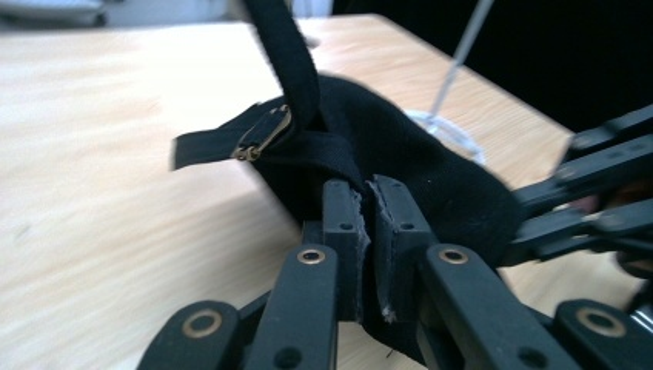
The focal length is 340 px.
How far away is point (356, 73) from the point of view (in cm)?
49.3

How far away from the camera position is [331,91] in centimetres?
17.5

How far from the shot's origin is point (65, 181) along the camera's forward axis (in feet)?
0.850

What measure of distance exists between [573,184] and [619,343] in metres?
0.130

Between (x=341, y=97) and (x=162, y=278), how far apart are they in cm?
16.6

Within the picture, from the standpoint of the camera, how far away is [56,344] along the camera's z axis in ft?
0.605

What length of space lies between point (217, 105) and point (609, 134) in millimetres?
337

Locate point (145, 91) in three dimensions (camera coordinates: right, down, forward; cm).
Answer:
(-19.7, -10.1, 36.0)

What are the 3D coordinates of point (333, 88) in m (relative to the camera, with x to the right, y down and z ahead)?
(0.004, -0.051, 0.177)

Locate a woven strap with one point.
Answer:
[288, 63]

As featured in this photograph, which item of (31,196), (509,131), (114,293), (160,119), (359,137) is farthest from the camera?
(509,131)

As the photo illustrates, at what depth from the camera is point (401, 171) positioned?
0.166m

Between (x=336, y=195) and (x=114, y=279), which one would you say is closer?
(x=336, y=195)

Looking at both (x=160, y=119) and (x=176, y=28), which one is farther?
(x=176, y=28)

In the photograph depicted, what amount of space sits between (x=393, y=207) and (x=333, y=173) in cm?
3.4

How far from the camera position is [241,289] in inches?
8.99

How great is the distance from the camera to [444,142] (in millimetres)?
408

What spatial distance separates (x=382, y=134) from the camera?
0.167 meters
